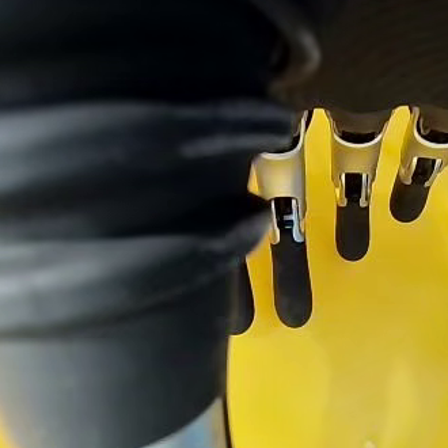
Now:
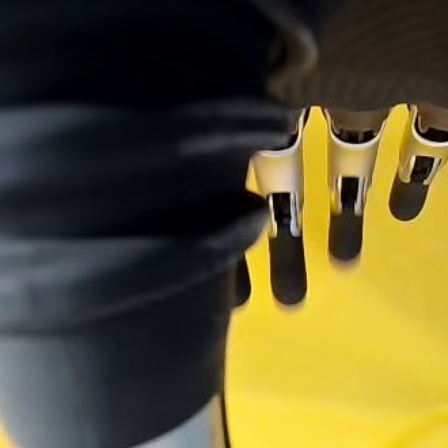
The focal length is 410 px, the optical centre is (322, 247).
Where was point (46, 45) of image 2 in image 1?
on the gripper
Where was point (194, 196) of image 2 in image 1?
on the gripper
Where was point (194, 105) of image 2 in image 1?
on the gripper
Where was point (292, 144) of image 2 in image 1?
on the gripper
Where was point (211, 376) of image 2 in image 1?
on the gripper
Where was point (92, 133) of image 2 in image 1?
on the gripper
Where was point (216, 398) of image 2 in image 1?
on the gripper
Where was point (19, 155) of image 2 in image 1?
on the gripper
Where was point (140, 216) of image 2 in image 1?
on the gripper
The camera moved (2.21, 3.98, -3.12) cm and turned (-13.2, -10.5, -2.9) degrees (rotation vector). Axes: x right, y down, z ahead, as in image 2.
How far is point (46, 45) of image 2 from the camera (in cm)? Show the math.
Same point in image 1: it moves with the camera, so can't triangulate
Estimated depth ~ 4.1 cm
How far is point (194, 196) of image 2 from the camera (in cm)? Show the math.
Same point in image 1: it moves with the camera, so can't triangulate
Estimated depth ~ 5.9 cm
